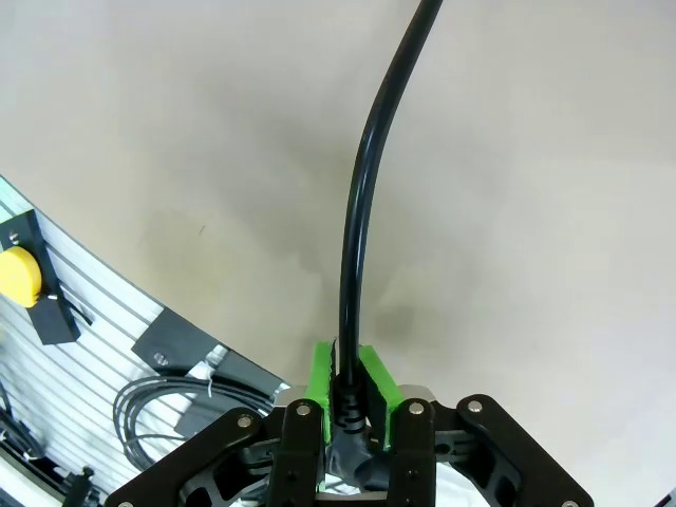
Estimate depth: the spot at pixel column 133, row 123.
5.6 inches

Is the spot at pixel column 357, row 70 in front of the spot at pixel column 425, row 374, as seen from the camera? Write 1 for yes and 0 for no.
1

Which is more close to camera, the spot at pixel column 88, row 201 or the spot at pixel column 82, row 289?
the spot at pixel column 88, row 201

